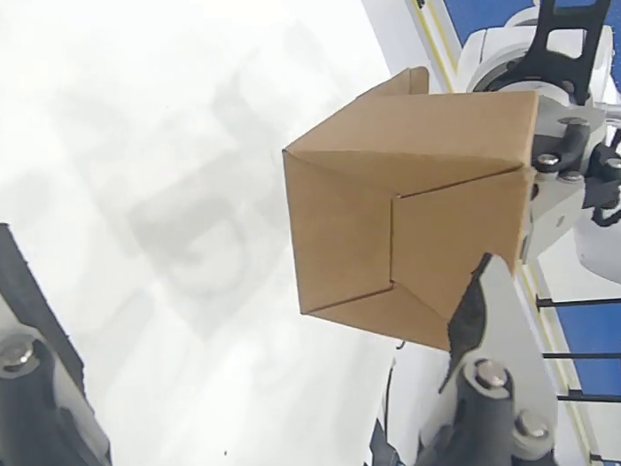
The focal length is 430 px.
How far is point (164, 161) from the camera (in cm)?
28.6
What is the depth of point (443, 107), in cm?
16.1
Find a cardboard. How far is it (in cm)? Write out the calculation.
Pixel: (413, 182)
Endpoints: (285, 177), (525, 228)
Span in the image = sqrt((525 - 285)^2 + (228 - 177)^2) = 245 px
Physical span: about 8.3 cm
Distance = focal length * physical span / span in the image = 430 * 8.3 / 245 = 14.6 cm
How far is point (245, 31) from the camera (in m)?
0.374
